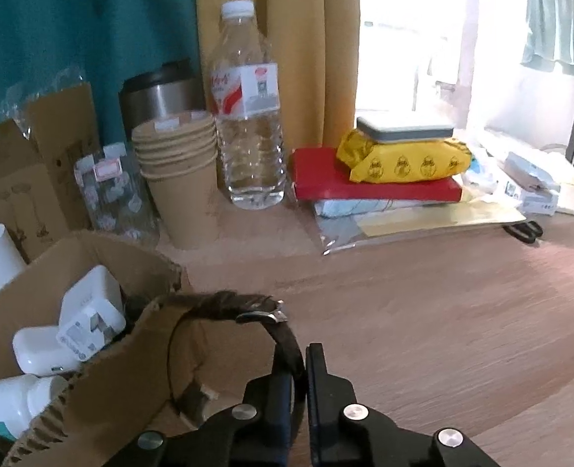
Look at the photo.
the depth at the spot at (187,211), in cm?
about 25.7 centimetres
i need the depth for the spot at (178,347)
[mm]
about 146 millimetres
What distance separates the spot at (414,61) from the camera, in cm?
about 171.1 centimetres
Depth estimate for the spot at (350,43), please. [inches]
about 11.5 inches
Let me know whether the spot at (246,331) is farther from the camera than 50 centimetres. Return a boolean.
false
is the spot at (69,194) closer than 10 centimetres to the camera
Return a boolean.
false
